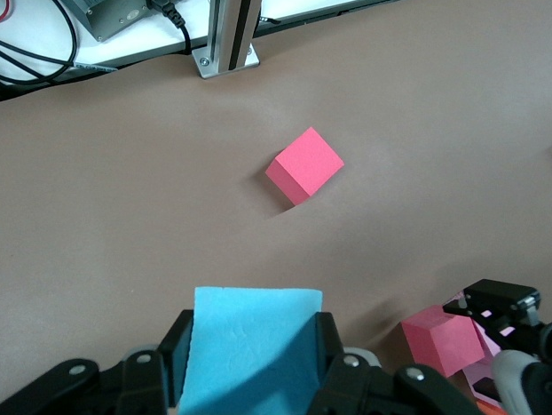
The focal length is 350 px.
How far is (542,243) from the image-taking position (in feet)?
1.729

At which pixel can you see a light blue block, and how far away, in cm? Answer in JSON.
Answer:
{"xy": [249, 333], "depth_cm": 14.3}

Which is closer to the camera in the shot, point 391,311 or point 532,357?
point 532,357

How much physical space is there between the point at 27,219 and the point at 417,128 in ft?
1.695

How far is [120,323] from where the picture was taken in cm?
37.6

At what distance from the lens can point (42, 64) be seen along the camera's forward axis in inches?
16.15

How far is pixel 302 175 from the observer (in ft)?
1.278

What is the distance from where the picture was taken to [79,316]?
368 mm

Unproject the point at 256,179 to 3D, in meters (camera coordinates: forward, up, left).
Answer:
(0.438, 0.035, 0.025)

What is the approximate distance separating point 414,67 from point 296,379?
0.522 m

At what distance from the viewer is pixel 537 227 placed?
20.84 inches

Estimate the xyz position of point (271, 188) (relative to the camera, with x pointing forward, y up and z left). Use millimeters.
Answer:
(441, 24, 6)

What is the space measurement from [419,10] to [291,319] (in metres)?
0.581

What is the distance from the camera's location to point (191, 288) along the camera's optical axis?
0.399 metres

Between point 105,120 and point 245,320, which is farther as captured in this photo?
point 105,120

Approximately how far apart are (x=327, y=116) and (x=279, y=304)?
37.2 cm

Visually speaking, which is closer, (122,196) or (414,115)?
(122,196)

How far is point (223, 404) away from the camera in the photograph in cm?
12.8
